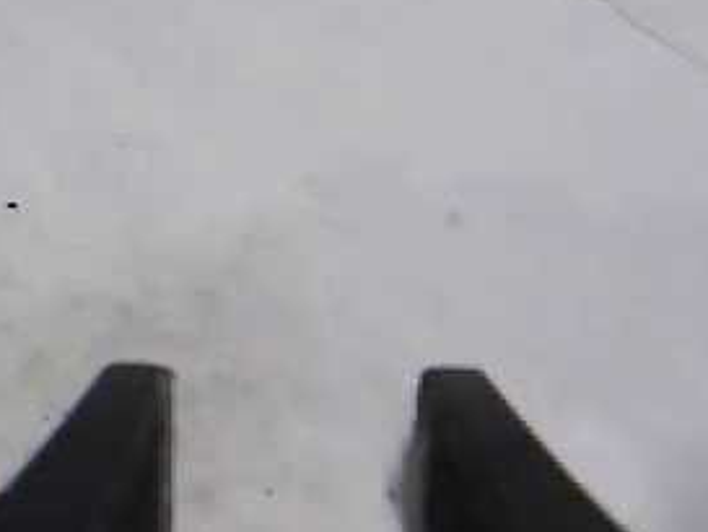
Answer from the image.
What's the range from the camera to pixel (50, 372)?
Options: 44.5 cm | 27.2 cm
44.5 cm

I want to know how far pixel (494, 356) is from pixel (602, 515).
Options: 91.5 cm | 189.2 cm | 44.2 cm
44.2 cm

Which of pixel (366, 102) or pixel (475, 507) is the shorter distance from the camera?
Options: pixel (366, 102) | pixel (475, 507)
pixel (475, 507)

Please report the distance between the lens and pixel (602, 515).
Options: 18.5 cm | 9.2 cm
9.2 cm

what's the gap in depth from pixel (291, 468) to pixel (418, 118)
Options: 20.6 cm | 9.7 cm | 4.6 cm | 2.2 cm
20.6 cm

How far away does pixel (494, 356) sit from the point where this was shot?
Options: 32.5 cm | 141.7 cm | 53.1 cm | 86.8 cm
53.1 cm

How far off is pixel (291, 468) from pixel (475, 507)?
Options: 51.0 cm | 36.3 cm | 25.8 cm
36.3 cm

